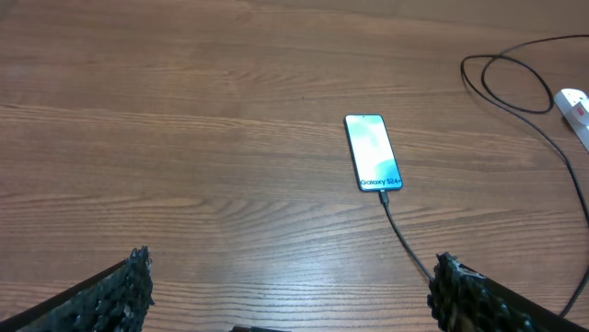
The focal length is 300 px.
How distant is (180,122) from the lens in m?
0.52

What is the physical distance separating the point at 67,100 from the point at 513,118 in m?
0.87

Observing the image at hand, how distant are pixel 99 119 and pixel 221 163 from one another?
0.23 meters

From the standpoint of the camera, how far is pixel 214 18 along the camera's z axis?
683 mm

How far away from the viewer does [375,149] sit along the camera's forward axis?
53.4 cm

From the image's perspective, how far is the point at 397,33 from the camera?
2.412ft

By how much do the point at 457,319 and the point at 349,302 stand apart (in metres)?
0.35

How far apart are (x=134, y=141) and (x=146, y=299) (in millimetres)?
462

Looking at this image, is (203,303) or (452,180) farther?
(452,180)

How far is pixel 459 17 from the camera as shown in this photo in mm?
810

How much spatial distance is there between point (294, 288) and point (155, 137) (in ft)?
1.09

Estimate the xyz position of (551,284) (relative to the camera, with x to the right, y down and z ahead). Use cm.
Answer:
(39.0, 17.9, 45.1)

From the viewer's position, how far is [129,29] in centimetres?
63.1

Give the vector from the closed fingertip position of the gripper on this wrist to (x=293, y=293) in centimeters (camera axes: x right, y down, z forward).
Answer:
(-0.2, 13.7, 30.7)

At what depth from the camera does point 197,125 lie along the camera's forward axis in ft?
1.72

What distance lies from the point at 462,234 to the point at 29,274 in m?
0.61

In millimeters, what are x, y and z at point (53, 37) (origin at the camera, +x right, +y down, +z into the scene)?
(-486, -259, 595)

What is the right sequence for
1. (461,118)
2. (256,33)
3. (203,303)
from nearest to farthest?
(203,303) < (461,118) < (256,33)

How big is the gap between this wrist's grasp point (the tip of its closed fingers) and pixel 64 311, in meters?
0.06

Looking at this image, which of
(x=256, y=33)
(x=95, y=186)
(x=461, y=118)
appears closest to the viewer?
(x=95, y=186)

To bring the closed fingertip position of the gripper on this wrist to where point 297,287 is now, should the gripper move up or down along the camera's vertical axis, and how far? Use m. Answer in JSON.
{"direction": "down", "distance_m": 0.131}

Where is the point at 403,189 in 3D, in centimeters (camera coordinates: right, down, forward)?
(18.3, 3.9, 50.6)

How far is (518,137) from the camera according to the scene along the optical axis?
601 millimetres

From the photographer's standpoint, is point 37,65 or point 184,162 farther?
point 37,65

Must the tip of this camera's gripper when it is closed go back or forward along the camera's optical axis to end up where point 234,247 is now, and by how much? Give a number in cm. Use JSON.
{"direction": "forward", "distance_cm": 33.0}

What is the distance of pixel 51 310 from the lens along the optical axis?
6.1 cm

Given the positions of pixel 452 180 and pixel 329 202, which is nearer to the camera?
pixel 329 202
